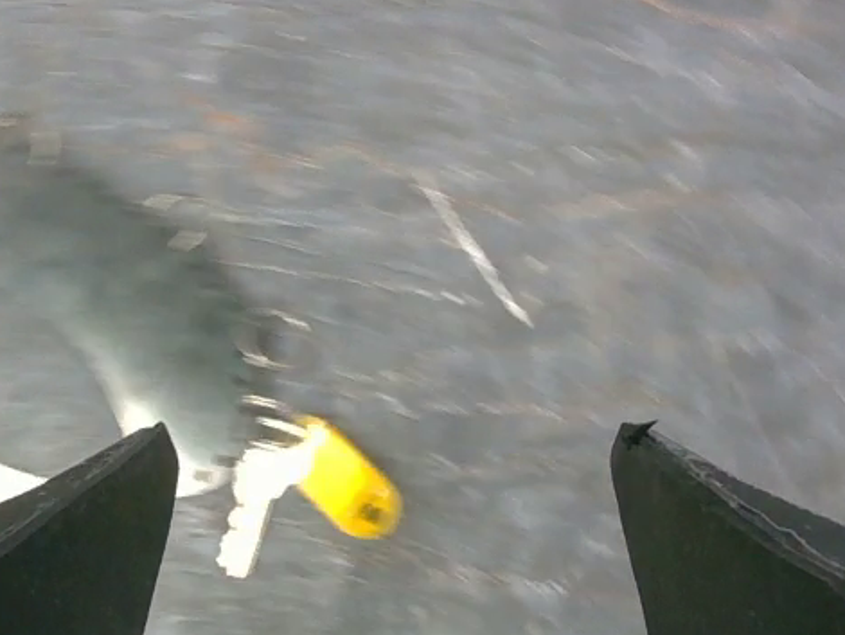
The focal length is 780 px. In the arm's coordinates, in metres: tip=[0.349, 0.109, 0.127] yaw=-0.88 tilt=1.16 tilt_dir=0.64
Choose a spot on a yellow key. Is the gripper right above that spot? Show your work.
Yellow key: at (344, 482)
Going straight down, the gripper lands at: (357, 495)
Error right in the picture ≈ -0.004 m
Error up in the picture ≈ 0.005 m
Picture right, in the arm's axes = (cos(yaw), sin(yaw)) = (cos(-0.88), sin(-0.88)) = (0.637, -0.771)
Picture up, in the arm's axes = (-sin(yaw), cos(yaw)) = (0.771, 0.637)
Move = error right * picture right + error up * picture up = -0.004 * (0.637, -0.771) + 0.005 * (0.771, 0.637) = (0.001, 0.006) m
Goal = tip + move = (0.349, 0.109) + (0.001, 0.006) = (0.350, 0.115) m
Length of the move = sqrt(0.001^2 + 0.006^2) = 0.006 m
Lined up (within 0.02 m)? 0.006 < 0.02, so yes
